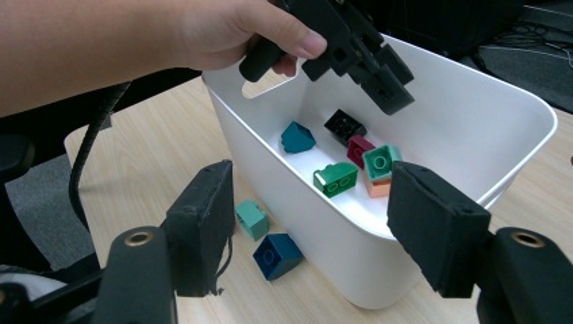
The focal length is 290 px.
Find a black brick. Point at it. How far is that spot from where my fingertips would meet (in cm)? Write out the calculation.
Where the fingertips would meet: pixel (309, 178), depth ~ 11.2 cm
Black brick: pixel (345, 124), depth ~ 39.1 cm
Forward = object depth - fingertip depth = 39.1 - 11.2 = 27.9 cm
Right of the fingertips ~ 7.0 cm
Down from the fingertips ~ -5.6 cm
Distance = sqrt(forward**2 + right**2 + down**2) = sqrt(27.9**2 + 7.0**2 + (-5.6)**2) = 29.3 cm
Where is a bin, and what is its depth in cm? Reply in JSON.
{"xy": [323, 230], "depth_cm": 20.2}
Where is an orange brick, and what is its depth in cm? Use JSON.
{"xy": [375, 188], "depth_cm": 32.3}
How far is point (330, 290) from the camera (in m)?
0.277
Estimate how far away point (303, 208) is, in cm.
21.4
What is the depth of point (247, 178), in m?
0.337
